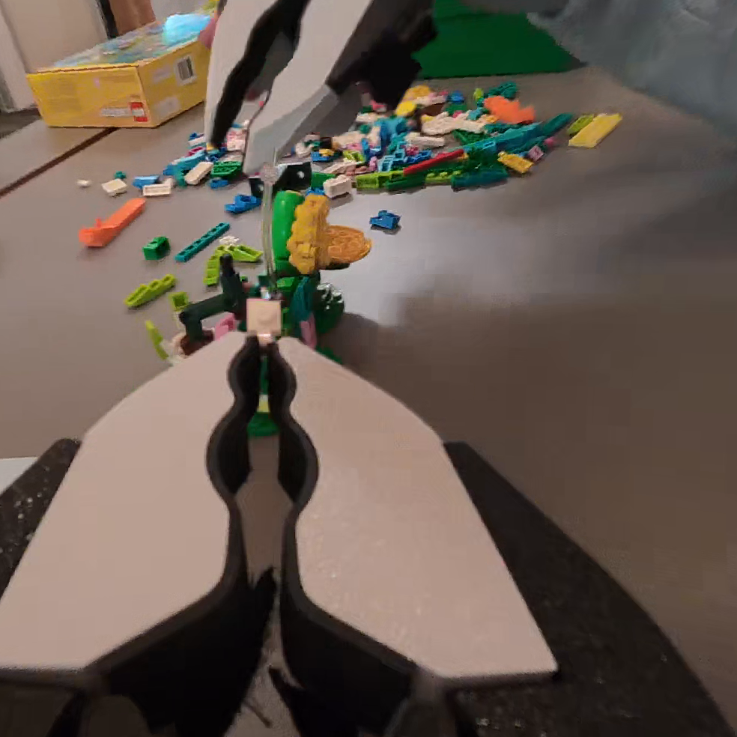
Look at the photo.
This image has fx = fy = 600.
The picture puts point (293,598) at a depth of seven centimetres.
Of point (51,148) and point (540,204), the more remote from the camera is point (51,148).
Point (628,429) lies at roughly twenty-three centimetres from the camera.
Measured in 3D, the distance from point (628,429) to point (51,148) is sixty-three centimetres.
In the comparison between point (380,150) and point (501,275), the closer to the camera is point (501,275).
